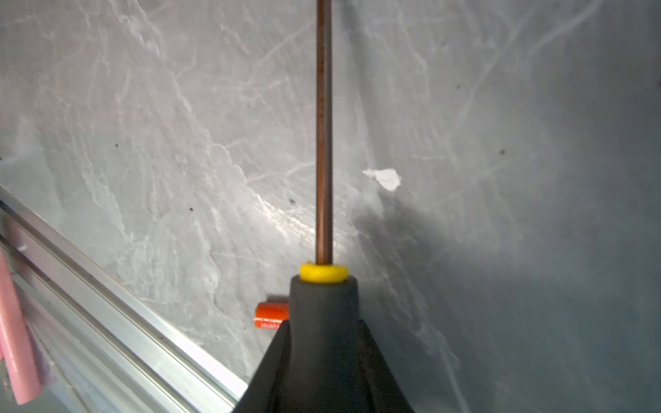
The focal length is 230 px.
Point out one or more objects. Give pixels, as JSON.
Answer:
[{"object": "screwdriver", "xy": [323, 144]}]

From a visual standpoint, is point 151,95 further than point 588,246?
Yes

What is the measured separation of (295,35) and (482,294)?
0.368 feet

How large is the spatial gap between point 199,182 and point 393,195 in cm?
9.2

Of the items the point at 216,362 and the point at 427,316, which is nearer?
the point at 427,316

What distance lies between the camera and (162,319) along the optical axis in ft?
0.456

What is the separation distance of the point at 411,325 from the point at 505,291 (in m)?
0.034

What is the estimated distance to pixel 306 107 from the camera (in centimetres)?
9.2

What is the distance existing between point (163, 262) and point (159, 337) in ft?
0.162

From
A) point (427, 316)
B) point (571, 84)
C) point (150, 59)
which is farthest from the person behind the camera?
point (150, 59)

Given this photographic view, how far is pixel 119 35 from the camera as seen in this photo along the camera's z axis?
118mm

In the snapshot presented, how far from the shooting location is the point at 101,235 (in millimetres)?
146

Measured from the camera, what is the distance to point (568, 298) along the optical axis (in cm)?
7.3

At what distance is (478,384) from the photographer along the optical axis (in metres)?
0.085

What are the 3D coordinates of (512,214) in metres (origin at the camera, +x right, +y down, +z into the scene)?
(0.061, 0.004, 0.075)

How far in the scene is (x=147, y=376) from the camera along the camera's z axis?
0.499 feet

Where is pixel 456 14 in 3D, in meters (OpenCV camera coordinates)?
(0.042, -0.054, 0.072)

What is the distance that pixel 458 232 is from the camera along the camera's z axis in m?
0.080
